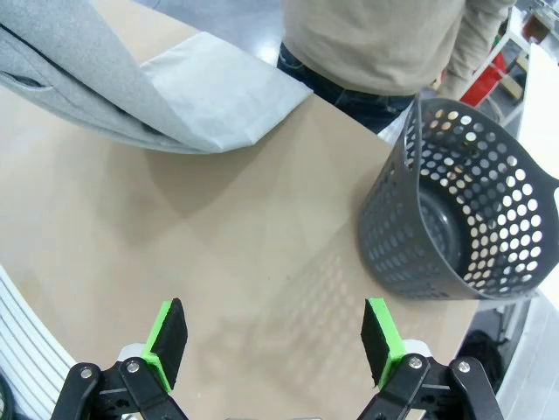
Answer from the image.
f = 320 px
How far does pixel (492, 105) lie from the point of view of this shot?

76.2 in

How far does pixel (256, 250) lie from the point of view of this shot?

17.3 in

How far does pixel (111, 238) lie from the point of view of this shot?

16.4 in

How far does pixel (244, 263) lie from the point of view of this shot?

17.0 in

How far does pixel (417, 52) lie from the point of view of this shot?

17.6 in

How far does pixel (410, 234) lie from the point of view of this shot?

11.3 in

